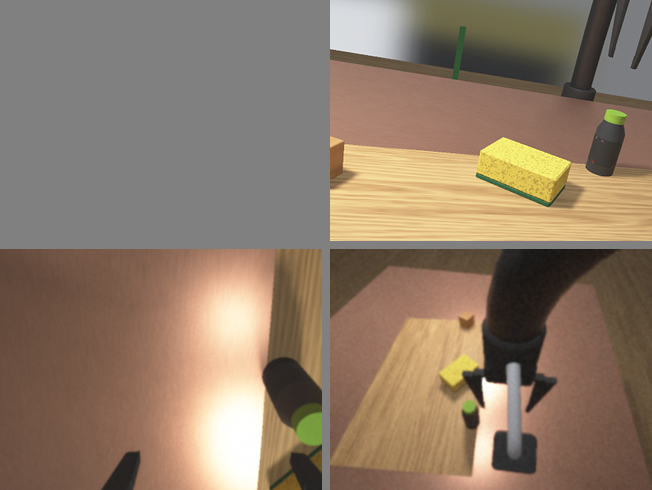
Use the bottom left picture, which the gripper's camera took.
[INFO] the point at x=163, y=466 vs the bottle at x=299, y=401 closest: bottle at x=299, y=401
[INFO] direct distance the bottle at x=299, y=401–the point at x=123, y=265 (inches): 8
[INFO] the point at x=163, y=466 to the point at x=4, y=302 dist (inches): 10
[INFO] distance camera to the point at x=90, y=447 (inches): 14
